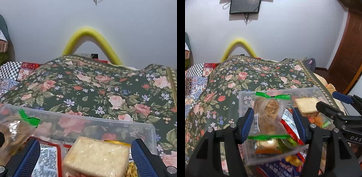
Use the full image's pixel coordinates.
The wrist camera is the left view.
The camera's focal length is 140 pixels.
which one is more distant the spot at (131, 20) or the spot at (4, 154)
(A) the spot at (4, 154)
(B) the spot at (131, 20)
B
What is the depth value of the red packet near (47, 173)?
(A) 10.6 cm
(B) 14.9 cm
B
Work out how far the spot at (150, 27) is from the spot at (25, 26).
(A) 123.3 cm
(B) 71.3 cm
A
